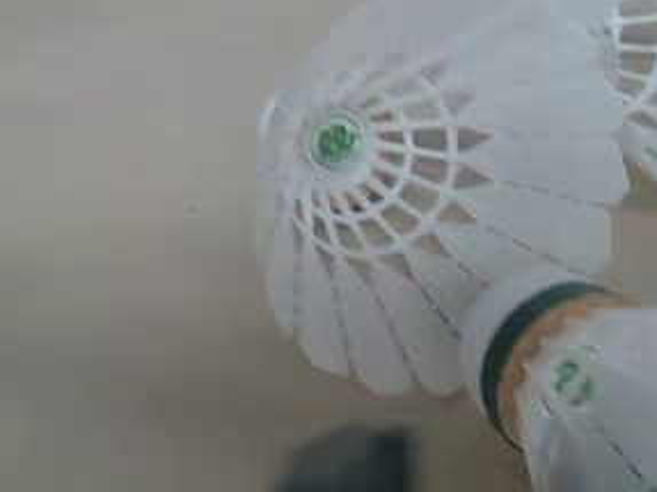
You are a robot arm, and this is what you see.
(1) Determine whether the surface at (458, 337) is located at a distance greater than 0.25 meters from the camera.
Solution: no
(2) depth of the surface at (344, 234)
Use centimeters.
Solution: about 14.9 centimeters
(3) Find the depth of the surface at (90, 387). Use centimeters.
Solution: about 16.1 centimeters
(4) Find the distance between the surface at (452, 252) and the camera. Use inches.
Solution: about 5.8 inches
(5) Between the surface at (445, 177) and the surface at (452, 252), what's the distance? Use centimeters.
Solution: about 1.2 centimeters
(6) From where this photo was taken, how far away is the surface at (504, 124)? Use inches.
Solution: about 5.8 inches
